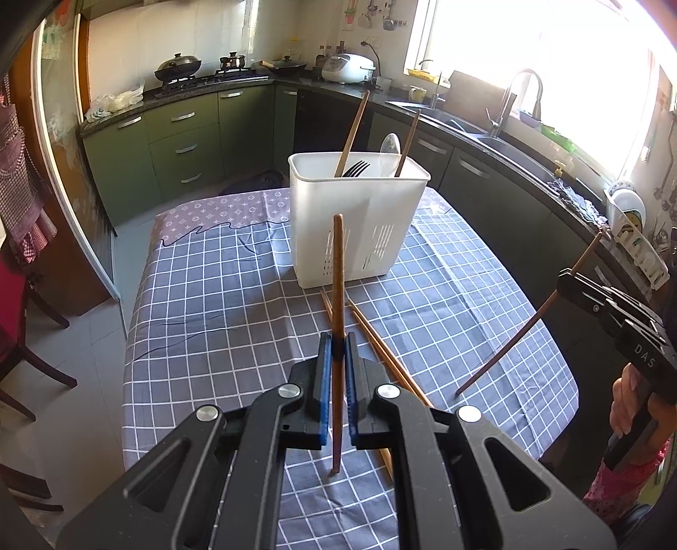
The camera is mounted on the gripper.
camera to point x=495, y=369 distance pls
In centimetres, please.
Point x=495, y=369 sits 28.2 centimetres from the camera.
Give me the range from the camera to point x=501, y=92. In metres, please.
Point x=501, y=92 has a depth from the camera of 0.855 metres.
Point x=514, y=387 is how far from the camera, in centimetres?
Measured from the camera, point x=514, y=387 is 26.5 centimetres away.
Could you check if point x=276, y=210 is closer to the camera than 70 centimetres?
yes
